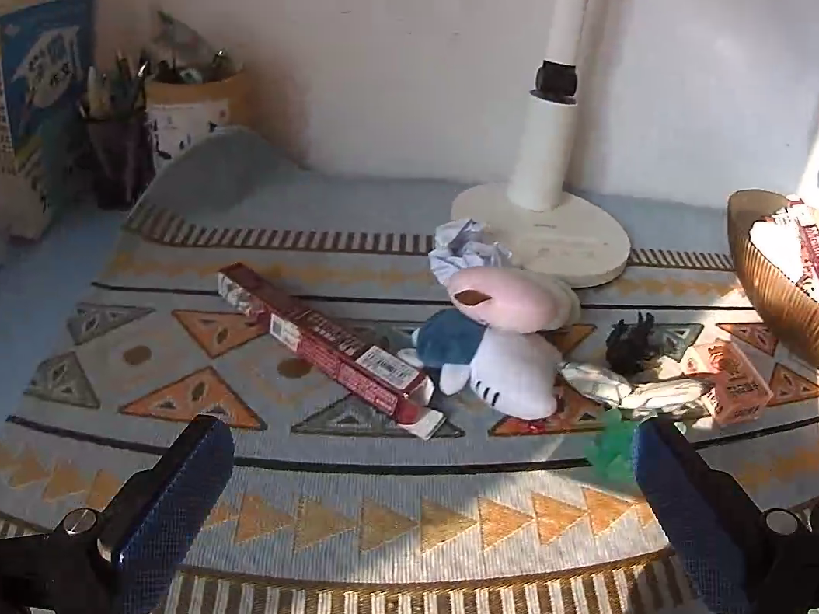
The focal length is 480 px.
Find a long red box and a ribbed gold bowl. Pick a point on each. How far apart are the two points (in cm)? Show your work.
Long red box: pixel (330, 350), depth ≈ 24.8 cm
Ribbed gold bowl: pixel (816, 338), depth ≈ 24.6 cm
Difference in the image plane ≈ 31.7 cm
Depth difference = 24.8 − 24.6 = 0.2 cm
Distance = √(difference in the image plane² + depth difference²) = √(31.7² + 0.2²) = 31.7 cm
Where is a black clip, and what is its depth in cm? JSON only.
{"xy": [637, 342], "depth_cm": 27.8}
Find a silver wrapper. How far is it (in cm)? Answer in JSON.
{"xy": [606, 385], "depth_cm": 22.6}
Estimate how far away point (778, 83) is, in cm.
41.2
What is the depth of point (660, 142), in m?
0.460
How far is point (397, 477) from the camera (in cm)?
20.9
